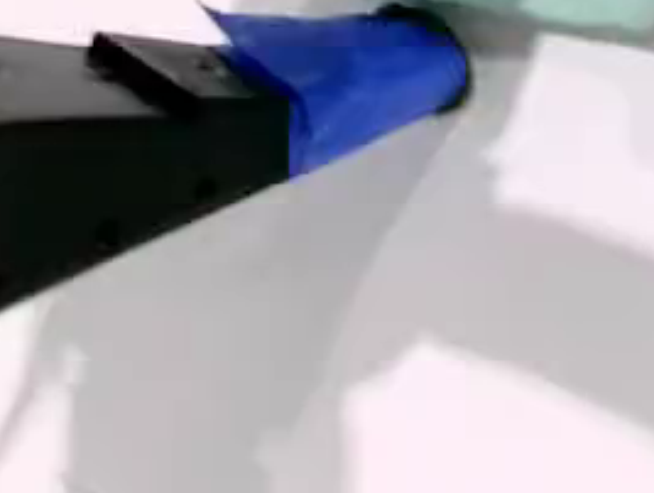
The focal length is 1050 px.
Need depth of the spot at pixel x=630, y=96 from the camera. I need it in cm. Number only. 9.7
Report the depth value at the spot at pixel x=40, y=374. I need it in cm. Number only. 16.6
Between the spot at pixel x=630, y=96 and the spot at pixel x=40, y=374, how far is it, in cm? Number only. 10.2
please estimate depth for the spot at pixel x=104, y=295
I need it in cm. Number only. 15.6
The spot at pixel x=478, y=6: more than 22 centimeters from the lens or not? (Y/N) N
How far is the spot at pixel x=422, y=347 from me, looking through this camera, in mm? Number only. 118
